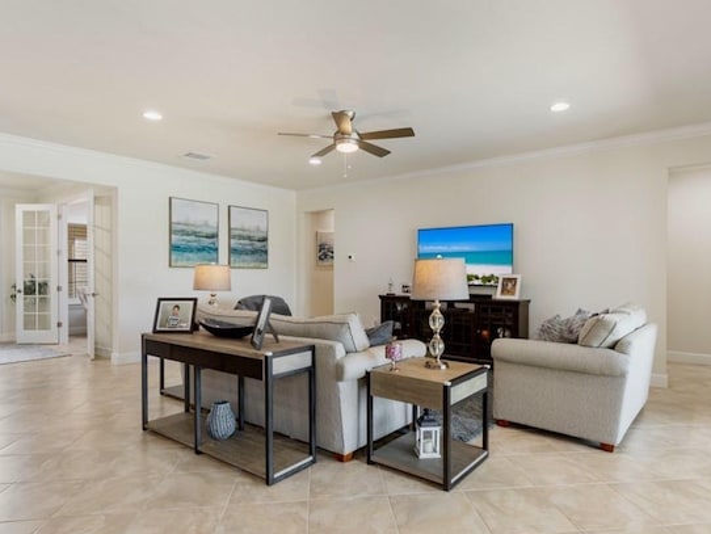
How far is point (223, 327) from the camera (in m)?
2.882
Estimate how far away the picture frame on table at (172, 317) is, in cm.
321.3
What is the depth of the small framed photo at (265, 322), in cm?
259.6
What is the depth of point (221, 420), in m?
2.930
